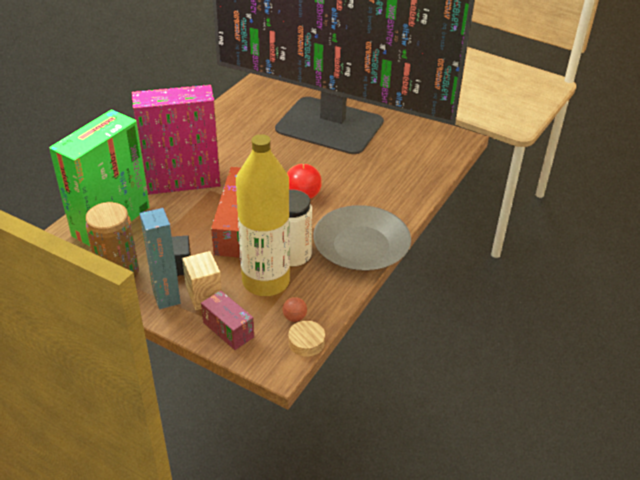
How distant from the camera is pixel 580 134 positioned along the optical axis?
3.12m

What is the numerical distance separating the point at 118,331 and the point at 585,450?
1.60 m

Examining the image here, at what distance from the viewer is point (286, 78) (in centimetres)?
183.0

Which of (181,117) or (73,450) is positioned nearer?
(73,450)

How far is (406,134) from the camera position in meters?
1.84

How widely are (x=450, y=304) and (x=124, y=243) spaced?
127.3 cm

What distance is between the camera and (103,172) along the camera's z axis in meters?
1.47

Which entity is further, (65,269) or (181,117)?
(181,117)

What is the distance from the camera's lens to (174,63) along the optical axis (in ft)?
11.41

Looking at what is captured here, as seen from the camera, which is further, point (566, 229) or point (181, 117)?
point (566, 229)

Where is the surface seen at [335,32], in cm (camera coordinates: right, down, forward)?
(3.3, -44.2, 170.0)

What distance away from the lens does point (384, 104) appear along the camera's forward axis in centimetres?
175.9

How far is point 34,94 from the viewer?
3.27m

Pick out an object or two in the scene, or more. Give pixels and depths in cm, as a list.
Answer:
- plate (362, 237): 156.6 cm
- box (160, 257): 134.0 cm

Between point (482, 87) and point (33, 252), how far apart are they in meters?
1.94

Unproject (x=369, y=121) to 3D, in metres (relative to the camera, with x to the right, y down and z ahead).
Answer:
(0.116, -0.277, 1.865)

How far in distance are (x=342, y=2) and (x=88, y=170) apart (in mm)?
628

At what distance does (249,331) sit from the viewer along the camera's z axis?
53.15 inches
